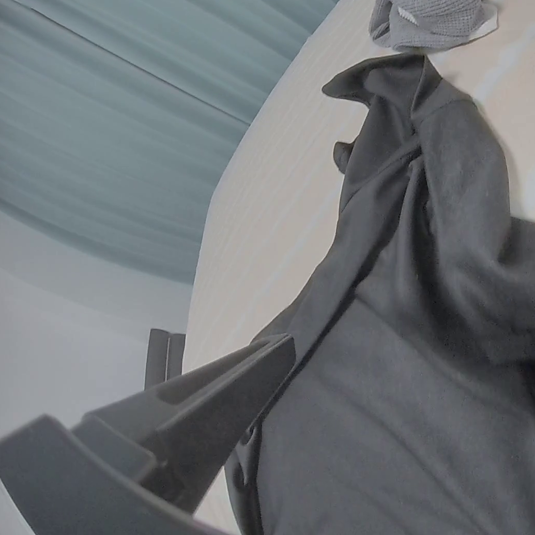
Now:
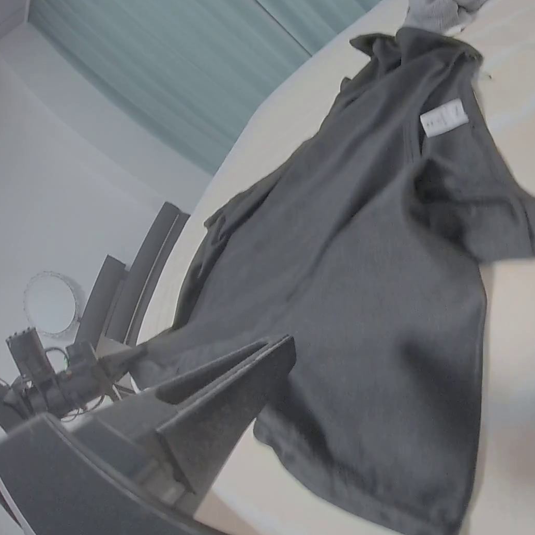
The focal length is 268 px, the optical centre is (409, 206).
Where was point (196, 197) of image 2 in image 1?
[184, 312]
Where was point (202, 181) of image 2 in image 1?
[184, 294]
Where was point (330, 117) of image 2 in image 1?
[355, 220]
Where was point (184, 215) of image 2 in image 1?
[178, 336]
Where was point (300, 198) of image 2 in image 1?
[382, 387]
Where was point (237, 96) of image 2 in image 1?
[187, 195]
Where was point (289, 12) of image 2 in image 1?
[213, 88]
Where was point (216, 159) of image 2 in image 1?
[189, 266]
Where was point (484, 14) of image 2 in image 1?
out of view
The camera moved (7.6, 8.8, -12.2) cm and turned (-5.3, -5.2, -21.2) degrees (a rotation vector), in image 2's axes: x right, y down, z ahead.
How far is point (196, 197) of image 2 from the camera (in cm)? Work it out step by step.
Match in image 1: (184, 312)
Lens distortion: too large to triangulate
Depth ≈ 206.5 cm
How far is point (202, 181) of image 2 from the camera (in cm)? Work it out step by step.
Match in image 1: (184, 294)
Lens distortion: too large to triangulate
Depth ≈ 214.0 cm
